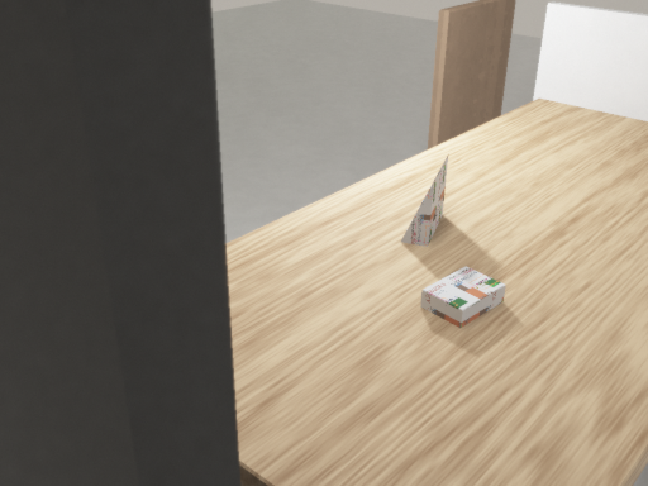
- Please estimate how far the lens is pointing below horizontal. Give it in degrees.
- about 28°
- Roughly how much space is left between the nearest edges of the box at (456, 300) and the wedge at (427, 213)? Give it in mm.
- about 89 mm
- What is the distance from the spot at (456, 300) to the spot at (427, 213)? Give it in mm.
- about 157 mm
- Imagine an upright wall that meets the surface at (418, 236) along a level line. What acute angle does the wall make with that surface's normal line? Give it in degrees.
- about 90°
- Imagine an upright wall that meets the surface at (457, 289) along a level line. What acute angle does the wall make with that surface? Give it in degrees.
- about 90°
